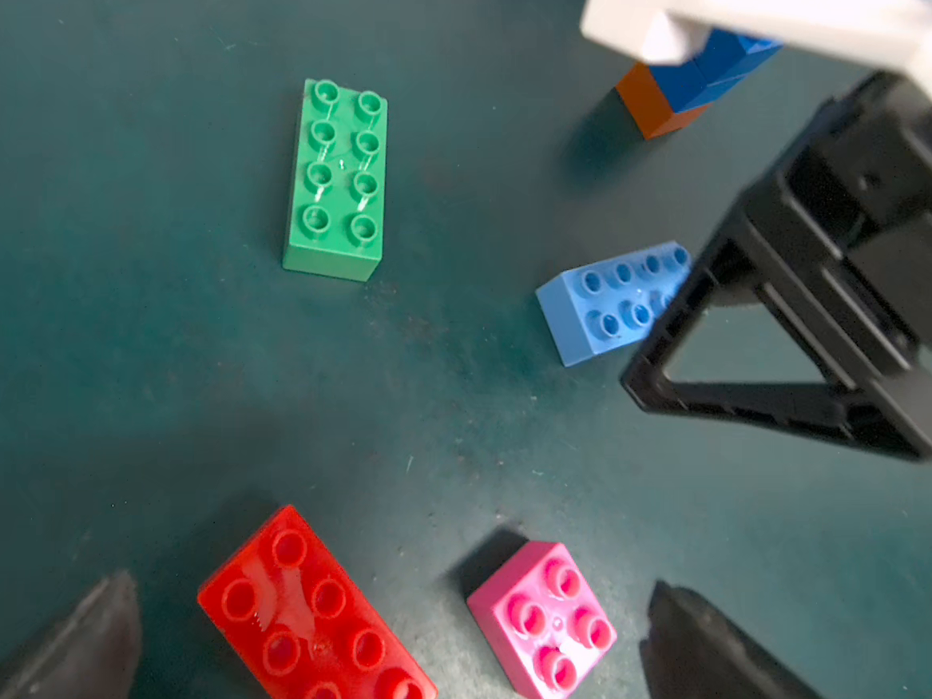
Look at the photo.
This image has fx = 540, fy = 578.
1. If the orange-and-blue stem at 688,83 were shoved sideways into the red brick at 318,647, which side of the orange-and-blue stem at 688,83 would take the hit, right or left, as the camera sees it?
Left.
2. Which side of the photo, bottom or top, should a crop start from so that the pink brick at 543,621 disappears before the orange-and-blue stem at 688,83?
Bottom.
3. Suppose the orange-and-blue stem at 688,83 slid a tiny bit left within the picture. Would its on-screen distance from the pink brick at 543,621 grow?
No.
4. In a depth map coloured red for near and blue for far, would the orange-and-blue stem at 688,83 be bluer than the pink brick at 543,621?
Yes.
